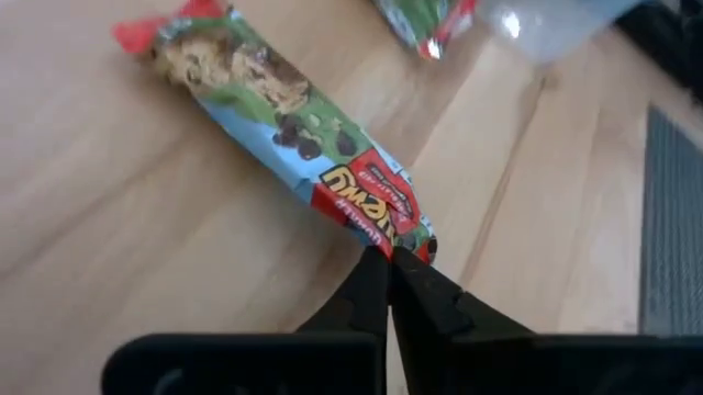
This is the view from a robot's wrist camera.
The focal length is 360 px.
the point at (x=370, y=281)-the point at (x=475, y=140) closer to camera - the point at (x=370, y=281)
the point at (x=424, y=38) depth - 178 mm
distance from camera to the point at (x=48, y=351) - 83 mm
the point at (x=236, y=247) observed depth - 111 mm
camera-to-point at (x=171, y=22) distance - 114 mm
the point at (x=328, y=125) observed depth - 119 mm
